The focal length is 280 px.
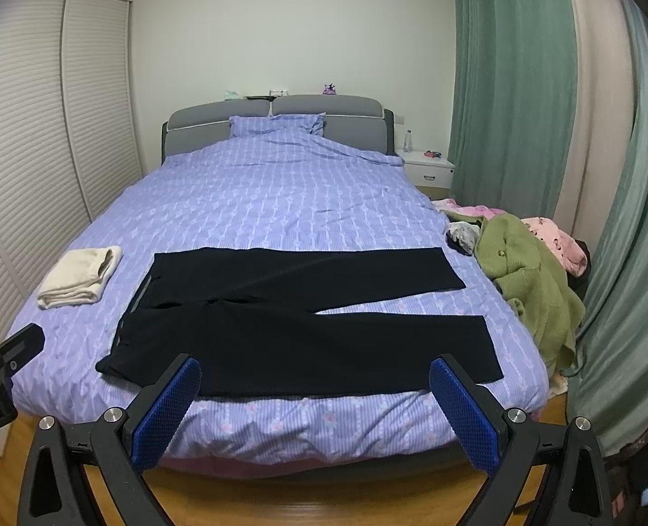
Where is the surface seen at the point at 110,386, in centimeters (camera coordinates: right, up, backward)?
(-47.2, -27.0, -44.2)

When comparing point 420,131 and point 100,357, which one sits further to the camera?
point 420,131

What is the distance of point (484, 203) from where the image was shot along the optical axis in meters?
1.764

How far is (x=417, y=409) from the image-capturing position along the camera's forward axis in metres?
0.463

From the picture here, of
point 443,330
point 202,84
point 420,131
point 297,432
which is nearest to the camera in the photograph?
point 297,432

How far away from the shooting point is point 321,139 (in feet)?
5.655

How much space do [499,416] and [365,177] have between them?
145.7 cm

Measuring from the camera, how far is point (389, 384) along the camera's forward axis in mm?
495

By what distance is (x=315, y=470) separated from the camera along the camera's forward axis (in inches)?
19.91

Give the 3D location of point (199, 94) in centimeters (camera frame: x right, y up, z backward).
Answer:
(-105.3, 146.6, -191.9)

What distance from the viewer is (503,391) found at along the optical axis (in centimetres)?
47.1

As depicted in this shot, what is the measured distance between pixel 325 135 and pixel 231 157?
712 mm

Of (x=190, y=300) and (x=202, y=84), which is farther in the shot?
(x=202, y=84)

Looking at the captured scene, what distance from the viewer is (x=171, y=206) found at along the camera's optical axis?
3.527ft

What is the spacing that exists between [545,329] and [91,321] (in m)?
1.379

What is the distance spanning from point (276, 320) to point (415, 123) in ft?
7.443

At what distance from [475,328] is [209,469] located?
2.383 ft

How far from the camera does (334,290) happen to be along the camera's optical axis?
0.687 m

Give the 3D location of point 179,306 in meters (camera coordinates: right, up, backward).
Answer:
(-0.339, -0.101, -0.591)

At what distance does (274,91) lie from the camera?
6.501ft

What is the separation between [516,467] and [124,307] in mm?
830

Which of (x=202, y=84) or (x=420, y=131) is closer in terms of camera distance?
(x=202, y=84)

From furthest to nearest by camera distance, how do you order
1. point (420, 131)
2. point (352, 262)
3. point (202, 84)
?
point (420, 131)
point (202, 84)
point (352, 262)
